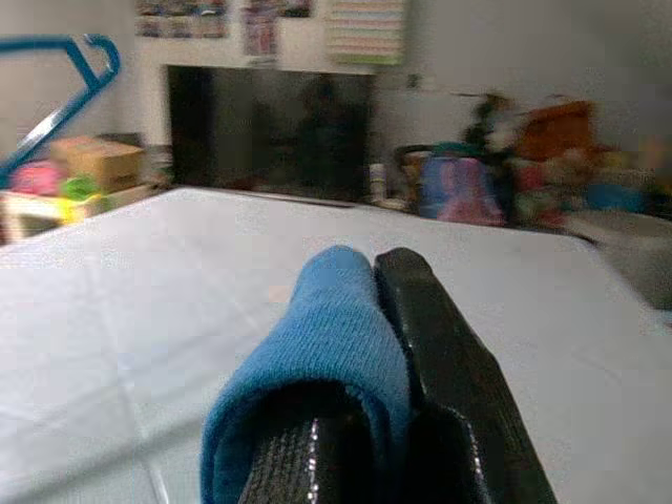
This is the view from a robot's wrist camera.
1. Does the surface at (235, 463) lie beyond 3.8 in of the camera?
No.
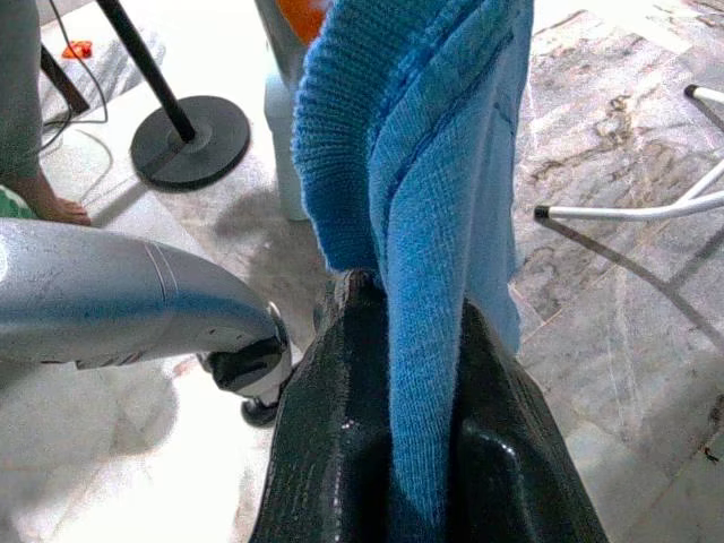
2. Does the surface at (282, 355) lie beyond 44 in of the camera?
No.
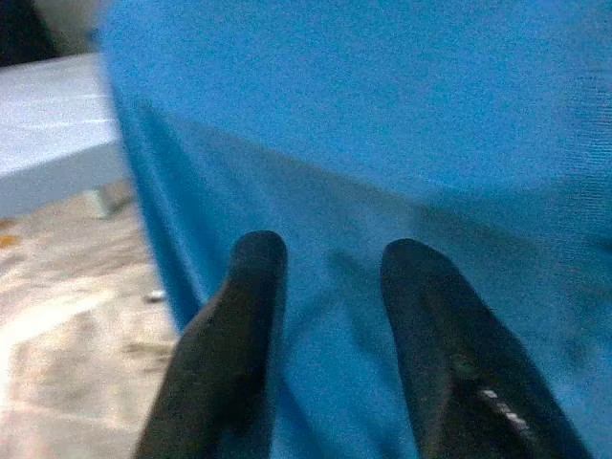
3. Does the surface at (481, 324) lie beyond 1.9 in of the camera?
Yes.
